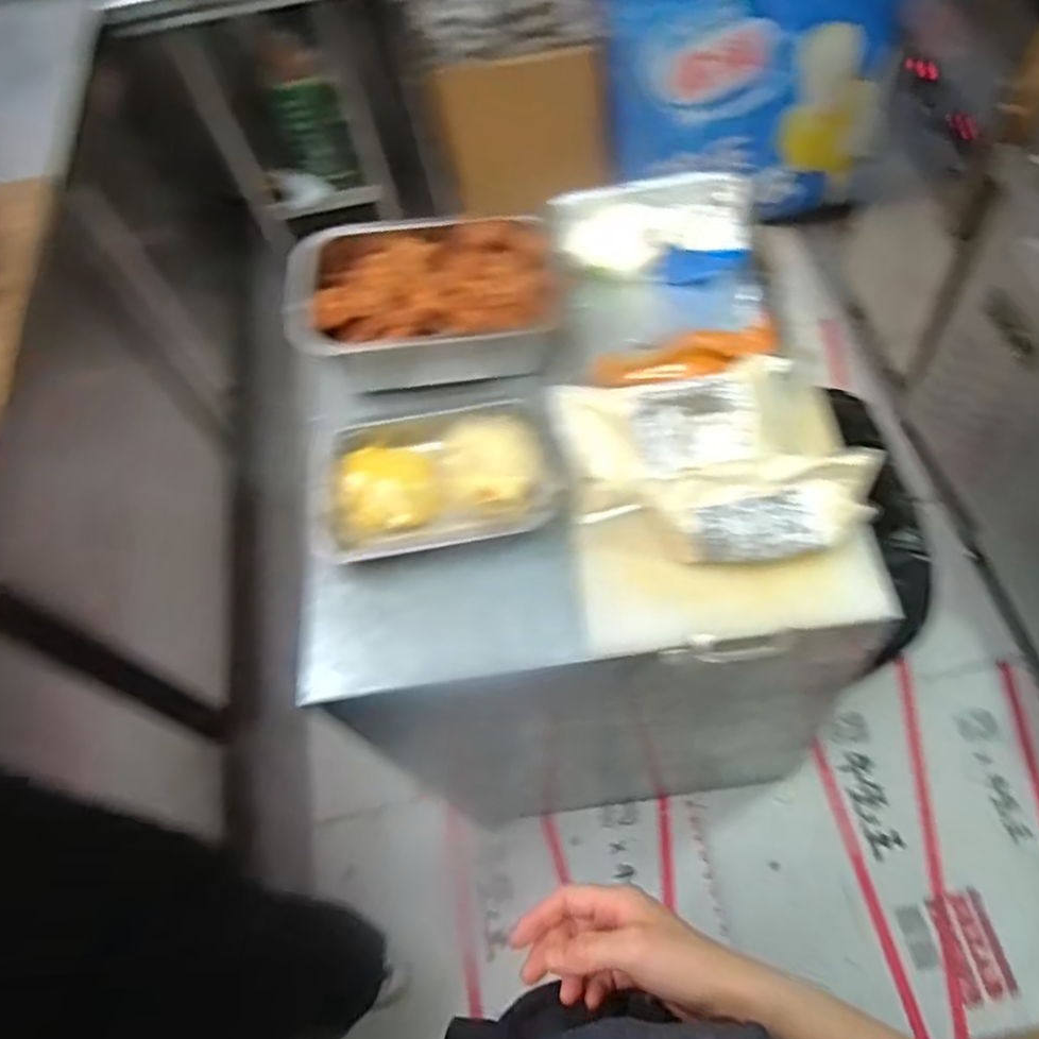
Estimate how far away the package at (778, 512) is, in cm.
78.6
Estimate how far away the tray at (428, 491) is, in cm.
85.9
